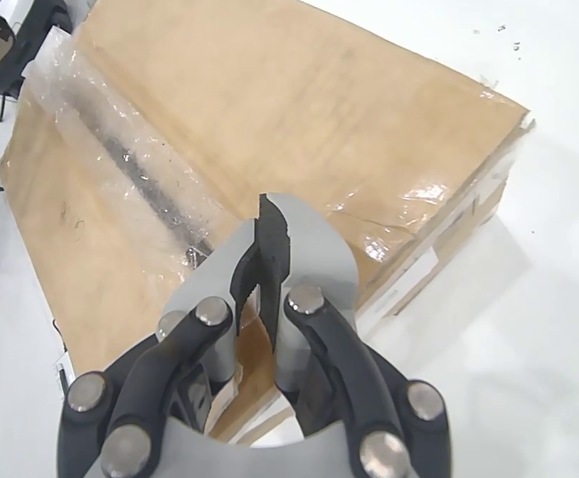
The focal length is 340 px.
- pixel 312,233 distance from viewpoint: 9.9 centimetres.
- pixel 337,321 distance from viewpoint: 8.1 centimetres.
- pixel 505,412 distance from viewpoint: 23.7 centimetres.
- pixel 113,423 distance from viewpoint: 6.0 centimetres.
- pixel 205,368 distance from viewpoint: 8.1 centimetres.
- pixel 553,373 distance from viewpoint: 22.7 centimetres.
